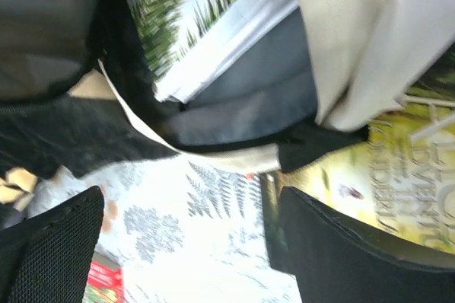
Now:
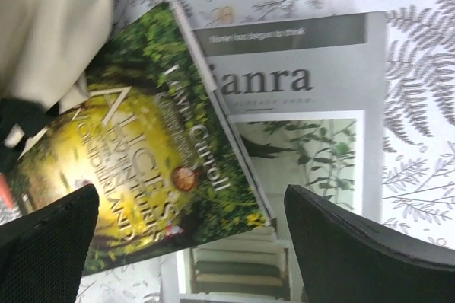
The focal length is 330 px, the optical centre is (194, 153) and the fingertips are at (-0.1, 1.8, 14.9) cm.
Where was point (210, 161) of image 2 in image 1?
out of view
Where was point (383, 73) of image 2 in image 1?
out of view
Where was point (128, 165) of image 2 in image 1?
[429, 199]
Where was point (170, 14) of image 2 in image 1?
out of view
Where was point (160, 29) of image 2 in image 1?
out of view
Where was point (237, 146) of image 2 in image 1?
out of view
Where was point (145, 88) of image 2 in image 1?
out of view
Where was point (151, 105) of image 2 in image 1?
out of view
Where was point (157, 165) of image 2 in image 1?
out of view
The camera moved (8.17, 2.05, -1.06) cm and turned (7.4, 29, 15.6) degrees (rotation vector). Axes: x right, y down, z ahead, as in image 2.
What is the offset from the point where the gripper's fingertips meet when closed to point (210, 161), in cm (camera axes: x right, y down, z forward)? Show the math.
In image 1: out of view, so can't triangulate
Depth ≈ 20.7 cm
Right of the camera = (x - centre x) × depth / focal length = (210 - 194) × 20.7 / 330 = 1.0 cm
Down from the camera = (y - centre y) × depth / focal length = (161 - 153) × 20.7 / 330 = 0.5 cm
From the fingertips = (right, down, depth) - fingertips = (1.0, 0.5, 20.7) - (-0.1, 1.8, 14.9) = (1.1, -1.3, 5.8) cm
Would closing now pinch that exact spot? no
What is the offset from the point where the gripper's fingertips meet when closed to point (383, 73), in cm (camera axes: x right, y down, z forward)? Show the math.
In image 1: out of view, so can't triangulate
Depth ≈ 19.9 cm
Right of the camera ≈ 11.6 cm
Down from the camera ≈ -4.9 cm
From the fingertips = (right, down, depth) - fingertips = (11.6, -4.9, 19.9) - (-0.1, 1.8, 14.9) = (11.7, -6.7, 5.0) cm
Would closing now pinch that exact spot? no
